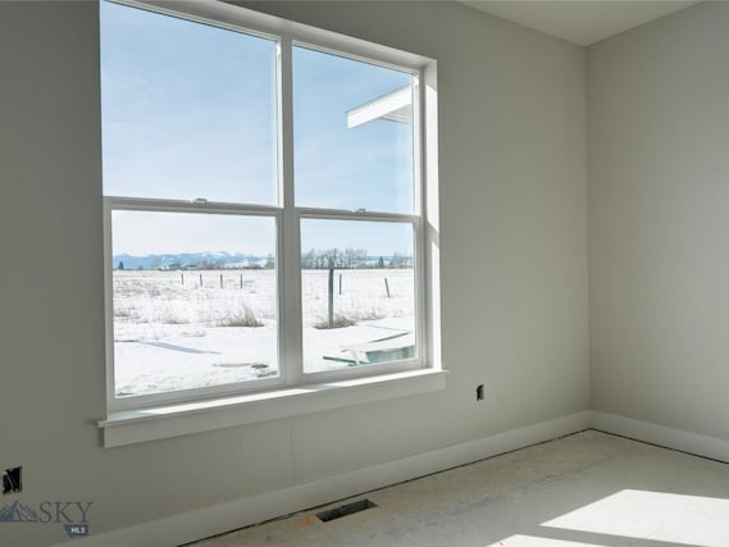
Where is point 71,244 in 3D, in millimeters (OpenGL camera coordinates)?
(-1292, 130, -2213)

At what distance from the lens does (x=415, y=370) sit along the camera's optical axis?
3379mm

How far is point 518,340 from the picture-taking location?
3840 millimetres

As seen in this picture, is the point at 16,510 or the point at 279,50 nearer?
the point at 16,510

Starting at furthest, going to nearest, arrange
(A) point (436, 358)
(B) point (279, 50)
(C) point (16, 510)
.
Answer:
(A) point (436, 358) → (B) point (279, 50) → (C) point (16, 510)

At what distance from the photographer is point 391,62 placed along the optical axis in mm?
3322

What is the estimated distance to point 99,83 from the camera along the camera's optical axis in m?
2.29

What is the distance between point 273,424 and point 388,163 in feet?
5.82

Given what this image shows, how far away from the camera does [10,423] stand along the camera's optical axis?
207 cm

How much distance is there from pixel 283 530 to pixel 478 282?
6.58 ft

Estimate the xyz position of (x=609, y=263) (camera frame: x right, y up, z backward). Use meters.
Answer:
(1.97, 0.08, -4.21)

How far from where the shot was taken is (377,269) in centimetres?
326

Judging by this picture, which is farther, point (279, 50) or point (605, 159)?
point (605, 159)

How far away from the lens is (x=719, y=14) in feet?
11.6

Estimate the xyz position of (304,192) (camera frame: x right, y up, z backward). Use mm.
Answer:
(-352, 470, -2974)

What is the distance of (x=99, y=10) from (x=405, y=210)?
202 centimetres

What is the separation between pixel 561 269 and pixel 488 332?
0.97 m

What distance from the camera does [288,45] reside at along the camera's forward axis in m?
2.89

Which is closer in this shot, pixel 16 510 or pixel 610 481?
pixel 16 510

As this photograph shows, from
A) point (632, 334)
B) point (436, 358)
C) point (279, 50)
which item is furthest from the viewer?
point (632, 334)

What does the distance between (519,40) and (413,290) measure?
6.79 ft

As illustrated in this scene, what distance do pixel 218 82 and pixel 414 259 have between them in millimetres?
1626

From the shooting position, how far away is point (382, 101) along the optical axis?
10.9 feet
